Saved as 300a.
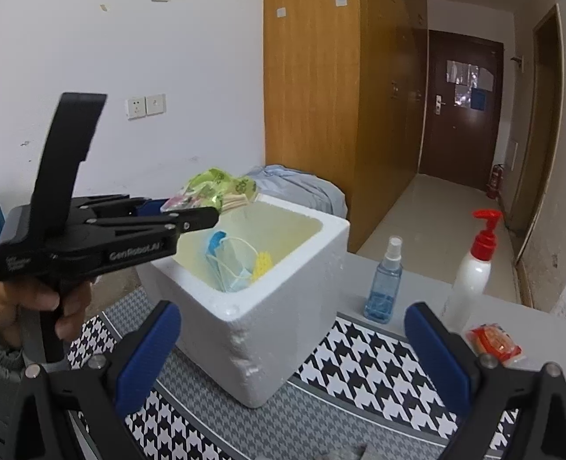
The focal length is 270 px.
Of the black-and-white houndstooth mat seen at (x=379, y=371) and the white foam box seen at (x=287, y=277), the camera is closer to the white foam box.
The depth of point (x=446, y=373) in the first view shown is 6.8 centimeters.
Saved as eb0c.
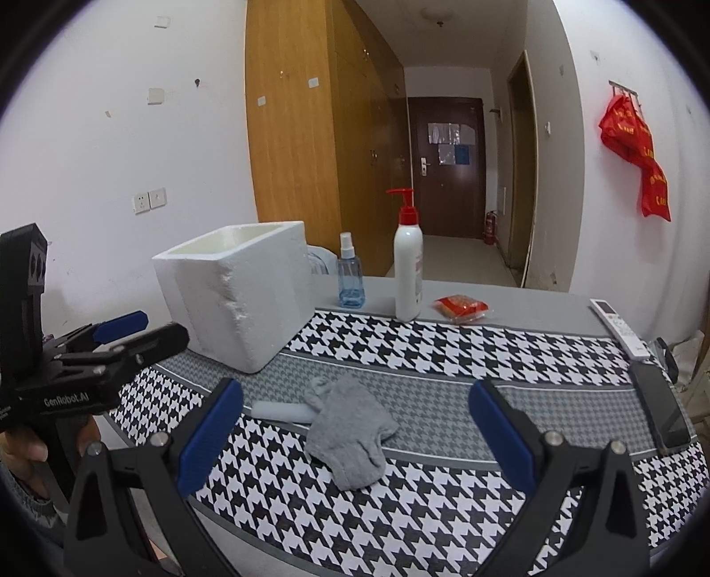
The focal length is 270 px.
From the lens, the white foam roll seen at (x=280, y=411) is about 26.4 centimeters away.
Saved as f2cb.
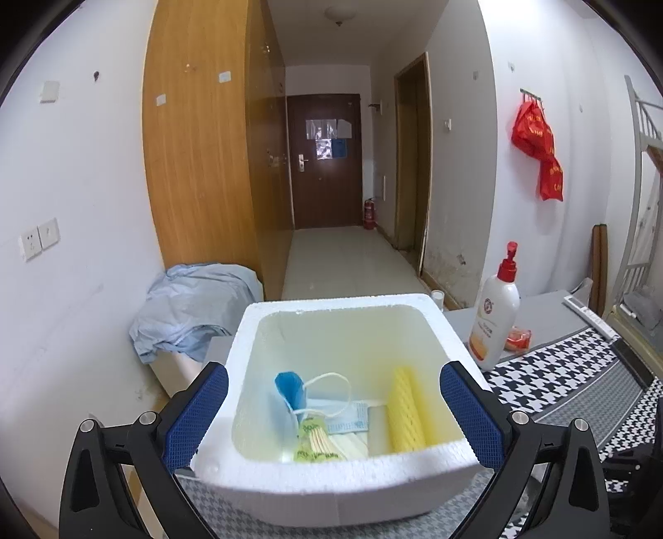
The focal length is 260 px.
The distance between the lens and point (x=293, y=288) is 218.6 centimeters.
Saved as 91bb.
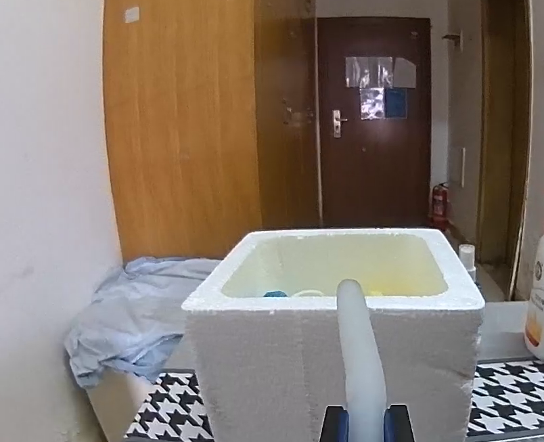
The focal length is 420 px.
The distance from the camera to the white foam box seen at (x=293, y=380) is 23.4 centimeters.
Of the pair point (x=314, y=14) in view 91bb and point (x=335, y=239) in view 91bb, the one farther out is point (x=314, y=14) in view 91bb.
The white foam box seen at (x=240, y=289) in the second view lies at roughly 28.8 centimeters from the camera.
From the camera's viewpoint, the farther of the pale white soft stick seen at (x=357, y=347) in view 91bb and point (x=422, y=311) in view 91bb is point (x=422, y=311) in view 91bb.
